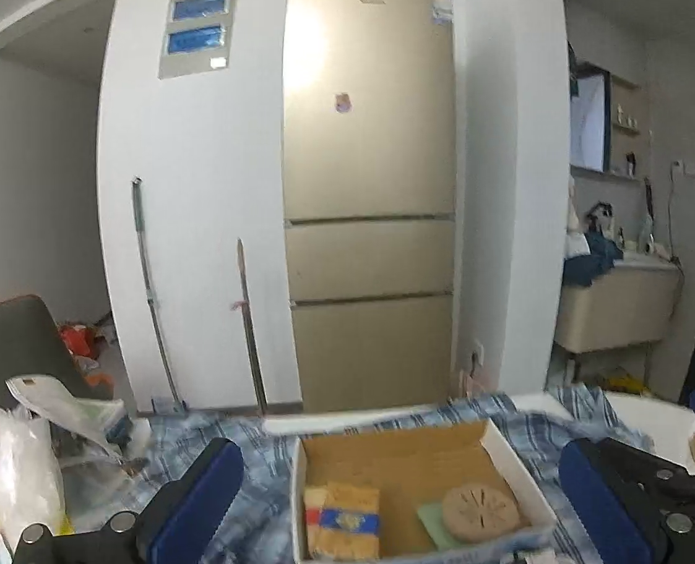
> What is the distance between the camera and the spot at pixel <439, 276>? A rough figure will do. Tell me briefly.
Roughly 1.2 m.
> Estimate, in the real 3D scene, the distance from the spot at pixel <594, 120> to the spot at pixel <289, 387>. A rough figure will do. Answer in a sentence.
My estimate is 2.1 m.
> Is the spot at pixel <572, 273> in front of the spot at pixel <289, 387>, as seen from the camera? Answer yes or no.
yes
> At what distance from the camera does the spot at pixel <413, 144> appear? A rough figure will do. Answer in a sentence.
It's 1.1 m away.
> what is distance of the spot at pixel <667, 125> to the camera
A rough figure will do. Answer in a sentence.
That's 1.5 m.
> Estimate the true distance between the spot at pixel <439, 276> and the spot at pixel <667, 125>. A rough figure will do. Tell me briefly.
Just about 1.8 m.
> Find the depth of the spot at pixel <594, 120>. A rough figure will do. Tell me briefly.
1.6 m from the camera.
